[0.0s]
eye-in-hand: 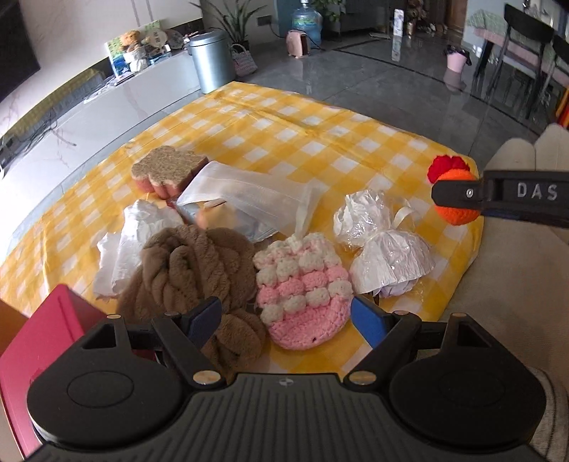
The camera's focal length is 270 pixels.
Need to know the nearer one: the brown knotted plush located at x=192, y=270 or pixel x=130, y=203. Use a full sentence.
Comparing how far the brown knotted plush located at x=192, y=270 and pixel x=130, y=203 are from the camera, the nearer is the brown knotted plush located at x=192, y=270.
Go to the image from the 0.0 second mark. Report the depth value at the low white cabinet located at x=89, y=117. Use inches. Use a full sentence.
The depth of the low white cabinet located at x=89, y=117 is 42.2 in.
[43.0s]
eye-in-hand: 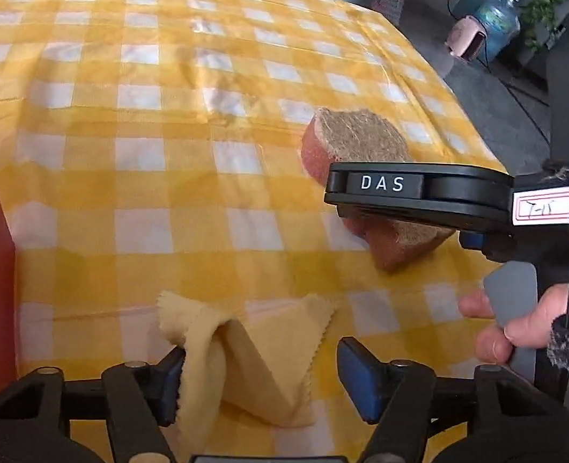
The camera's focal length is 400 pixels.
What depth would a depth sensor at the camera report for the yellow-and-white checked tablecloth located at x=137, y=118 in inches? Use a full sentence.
The yellow-and-white checked tablecloth located at x=137, y=118 has a depth from the camera of 9.4 in.
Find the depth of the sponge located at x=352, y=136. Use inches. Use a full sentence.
The sponge located at x=352, y=136 lies at roughly 10.2 in from the camera.
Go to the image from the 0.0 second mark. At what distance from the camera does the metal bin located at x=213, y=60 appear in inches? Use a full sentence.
From where the picture was taken, the metal bin located at x=213, y=60 is about 49.9 in away.
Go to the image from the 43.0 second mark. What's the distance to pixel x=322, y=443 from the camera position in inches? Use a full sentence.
The distance between the lens and pixel x=322, y=443 is 6.8 in.
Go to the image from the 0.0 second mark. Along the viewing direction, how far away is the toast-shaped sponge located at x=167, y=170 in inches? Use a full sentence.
The camera depth at the toast-shaped sponge located at x=167, y=170 is 12.3 in.
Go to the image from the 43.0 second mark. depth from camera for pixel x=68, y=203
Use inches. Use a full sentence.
The camera depth at pixel x=68, y=203 is 7.5 in.
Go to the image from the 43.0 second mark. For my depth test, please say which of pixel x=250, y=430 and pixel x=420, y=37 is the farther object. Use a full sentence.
Of the two, pixel x=250, y=430 and pixel x=420, y=37, the farther is pixel x=420, y=37.
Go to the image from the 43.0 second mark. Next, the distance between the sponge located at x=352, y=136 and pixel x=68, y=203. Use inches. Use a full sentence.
The distance of the sponge located at x=352, y=136 from pixel x=68, y=203 is about 7.1 in.
